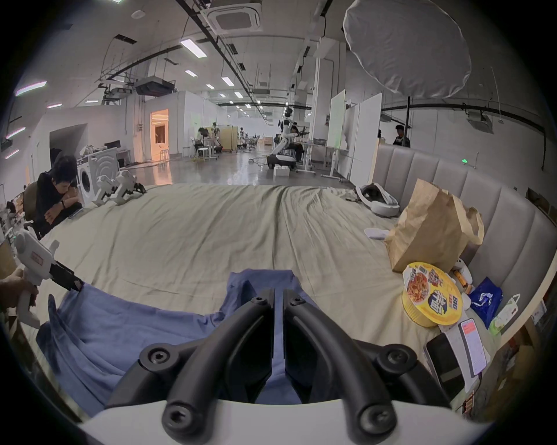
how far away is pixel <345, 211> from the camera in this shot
68.3 cm from the camera.
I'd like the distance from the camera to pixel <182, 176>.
Approximately 336.1 cm.
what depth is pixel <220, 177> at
325.5 cm from the camera.
